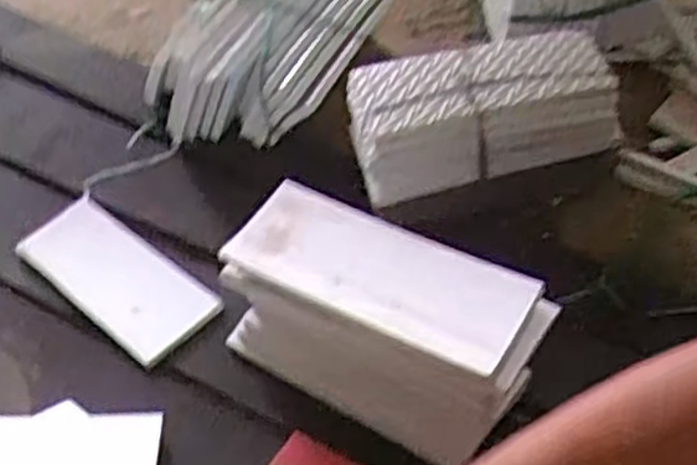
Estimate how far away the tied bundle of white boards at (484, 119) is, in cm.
99.0
